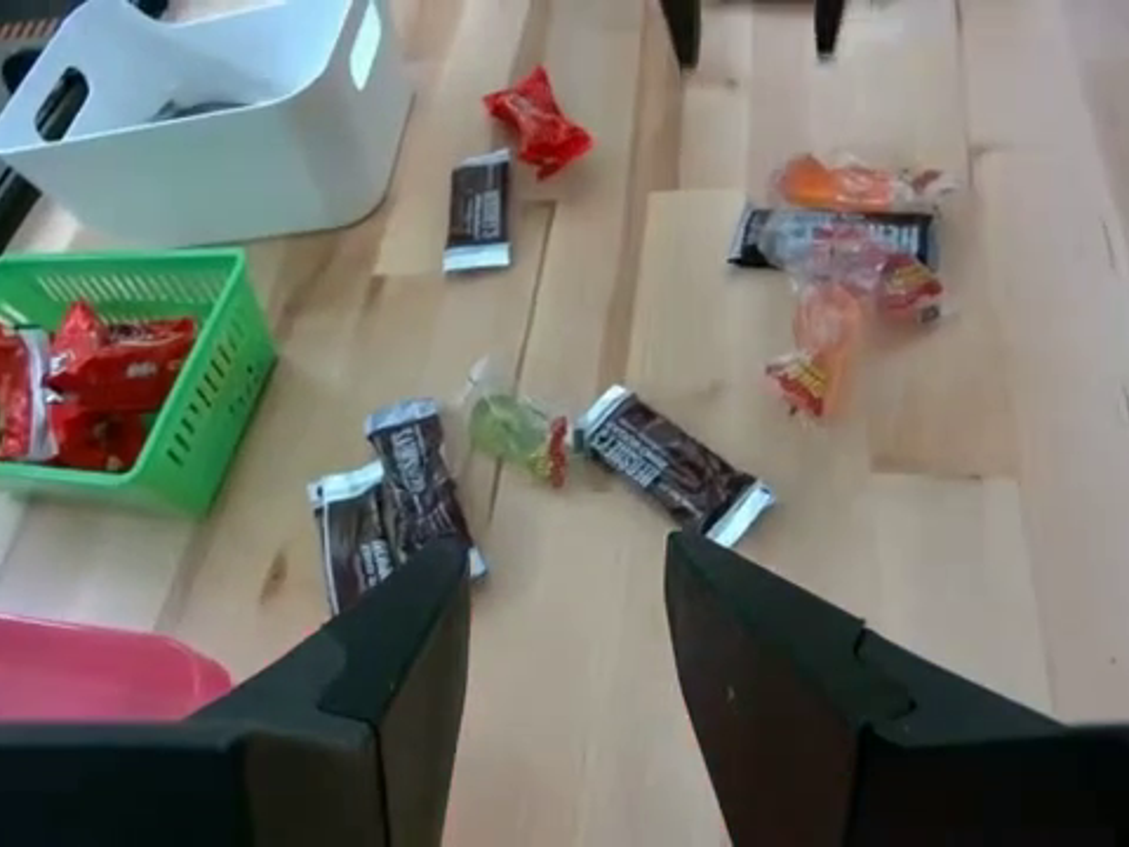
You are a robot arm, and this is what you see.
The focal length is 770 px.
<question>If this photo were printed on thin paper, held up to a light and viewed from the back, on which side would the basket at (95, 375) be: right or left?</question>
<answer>right</answer>
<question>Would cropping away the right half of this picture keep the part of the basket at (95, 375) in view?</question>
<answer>yes</answer>
